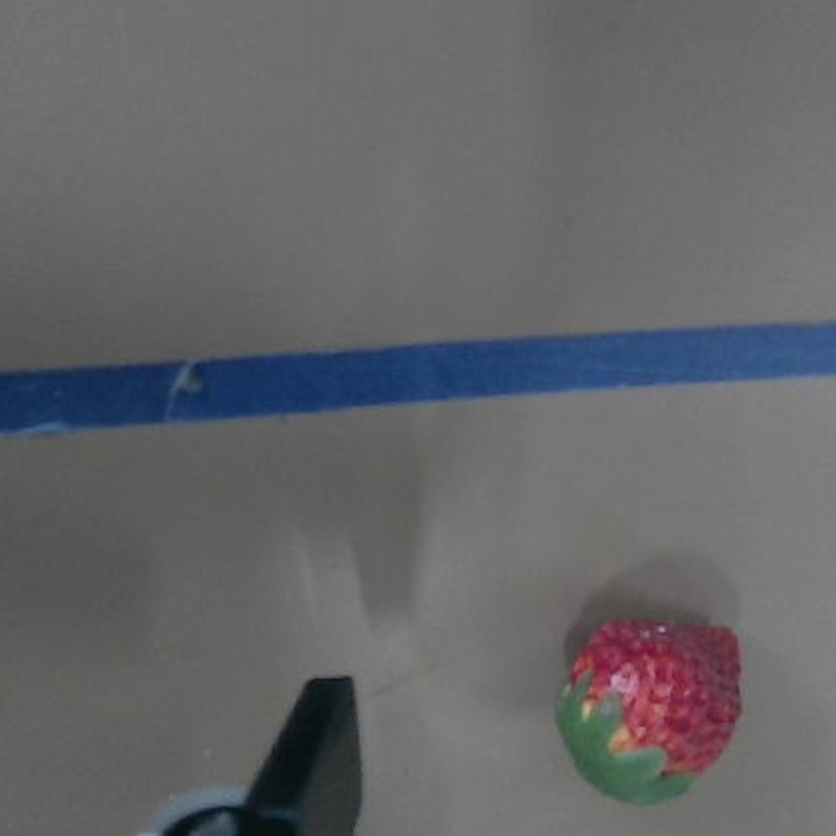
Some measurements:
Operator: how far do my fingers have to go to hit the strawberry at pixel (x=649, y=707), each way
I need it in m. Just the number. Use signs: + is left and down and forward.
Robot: -0.007, +0.000, +0.001
